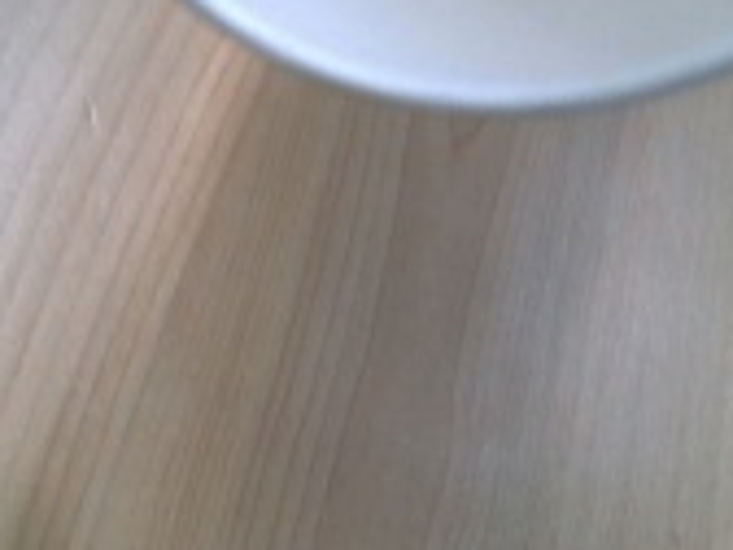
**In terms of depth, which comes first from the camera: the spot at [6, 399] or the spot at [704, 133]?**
The spot at [6, 399].

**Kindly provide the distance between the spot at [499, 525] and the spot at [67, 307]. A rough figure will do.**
~10 centimetres.

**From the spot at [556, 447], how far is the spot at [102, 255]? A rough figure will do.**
~10 centimetres.

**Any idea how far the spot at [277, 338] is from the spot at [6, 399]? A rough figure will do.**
~5 centimetres.

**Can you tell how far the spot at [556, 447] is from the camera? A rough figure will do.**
~21 centimetres.

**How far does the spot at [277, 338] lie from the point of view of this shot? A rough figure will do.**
~19 centimetres.

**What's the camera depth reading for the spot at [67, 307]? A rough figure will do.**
~18 centimetres.

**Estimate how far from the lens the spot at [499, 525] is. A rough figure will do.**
~20 centimetres.

